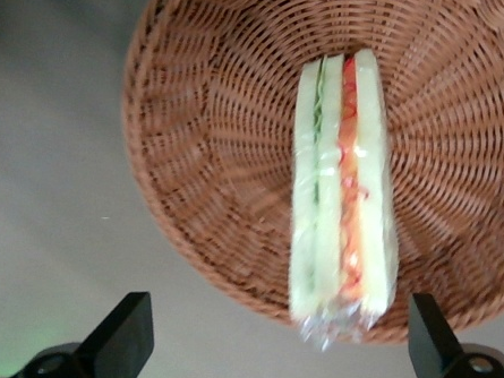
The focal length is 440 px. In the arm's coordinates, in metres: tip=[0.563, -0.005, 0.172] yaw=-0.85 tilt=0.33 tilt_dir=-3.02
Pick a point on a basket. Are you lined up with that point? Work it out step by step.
Basket: pixel (498, 74)
Where the gripper would land: (321, 193)
Gap right in the image ≈ 0.097 m
Gap up in the image ≈ 0.049 m
Image right, in the arm's axes = (cos(yaw), sin(yaw)) = (cos(-0.85), sin(-0.85)) = (0.660, -0.751)
Image up, in the arm's axes = (-sin(yaw), cos(yaw)) = (0.751, 0.660)
Move = gap right · image right + gap up · image up = 0.097 · (0.660, -0.751) + 0.049 · (0.751, 0.660) = (0.101, -0.041) m
Target = tip + move = (0.563, -0.005) + (0.101, -0.041) = (0.664, -0.046) m
Distance to move = √(0.101² + (-0.041)²) = 0.109 m
Lined up (within 0.02 m)? 0.109 ≥ 0.02, so no
